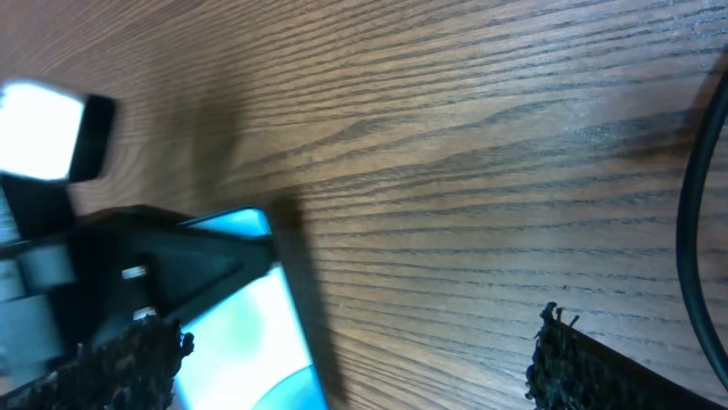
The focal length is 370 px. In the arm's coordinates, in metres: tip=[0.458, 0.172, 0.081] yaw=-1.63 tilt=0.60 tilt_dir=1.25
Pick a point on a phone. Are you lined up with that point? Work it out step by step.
Phone: pixel (256, 330)
Spot straight below the gripper: (470, 235)
Error right in the picture ≈ -0.105 m
Error up in the picture ≈ -0.069 m
Picture right, in the arm's axes = (cos(yaw), sin(yaw)) = (cos(-1.63), sin(-1.63)) = (-0.059, -0.998)
Picture up, in the arm's axes = (-sin(yaw), cos(yaw)) = (0.998, -0.059)
Move = error right × picture right + error up × picture up = -0.105 × (-0.059, -0.998) + (-0.069) × (0.998, -0.059) = (-0.063, 0.109) m
Goal = tip + move = (0.458, 0.172) + (-0.063, 0.109) = (0.395, 0.281) m
Distance to move = √((-0.063)² + 0.109²) = 0.126 m
Lined up (within 0.02 m)? 0.126 ≥ 0.02, so no
